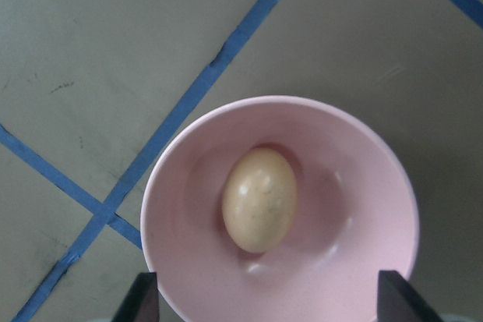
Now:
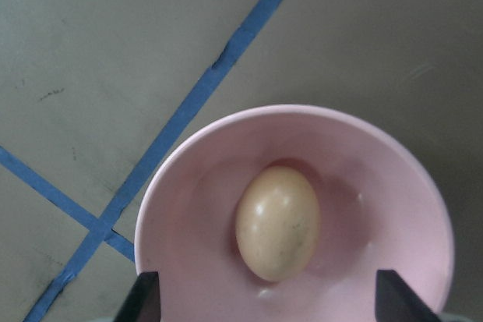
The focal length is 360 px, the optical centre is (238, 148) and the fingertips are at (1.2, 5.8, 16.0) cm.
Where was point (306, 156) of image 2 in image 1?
[289, 141]
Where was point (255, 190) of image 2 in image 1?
[240, 170]
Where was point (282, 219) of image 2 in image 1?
[263, 197]
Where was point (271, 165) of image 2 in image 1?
[255, 147]
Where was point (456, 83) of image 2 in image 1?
[424, 83]
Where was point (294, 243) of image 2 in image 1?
[273, 218]
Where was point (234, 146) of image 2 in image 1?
[226, 132]
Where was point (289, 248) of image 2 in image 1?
[268, 223]
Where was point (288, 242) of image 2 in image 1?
[268, 218]
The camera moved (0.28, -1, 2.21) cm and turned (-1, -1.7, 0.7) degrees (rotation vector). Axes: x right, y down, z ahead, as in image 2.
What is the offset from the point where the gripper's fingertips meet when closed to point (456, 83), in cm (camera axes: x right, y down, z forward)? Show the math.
Same point in image 1: (424, 83)
Lens distortion: small
With the camera's turn undone = (424, 83) rotated by (1, 1.7, -0.7) degrees = (438, 73)
Disparity in x = 438 - 456 = -18 px
Pixels from centre = 438 - 238 = 200 px
Depth = (focal length * move right - pixels from centre * move ahead) / disparity = (360 * 0.28 - 200 * 2.21) / (-18) = (100.8 - 442) / (-18) = -341.2 / (-18) = 19.0 cm
Right of the camera = (x - centre x) * depth / focal length = (456 - 238) * 19.0 / 360 = 11.5 cm
Down from the camera = (y - centre y) * depth / focal length = (83 - 148) * 19.0 / 360 = -3.4 cm
Offset = (right, down, depth) - fingertips = (11.5, -3.4, 19.0) - (1.2, 5.8, 16.0) = (10.3, -9.2, 3.0) cm
Between the fingers? no
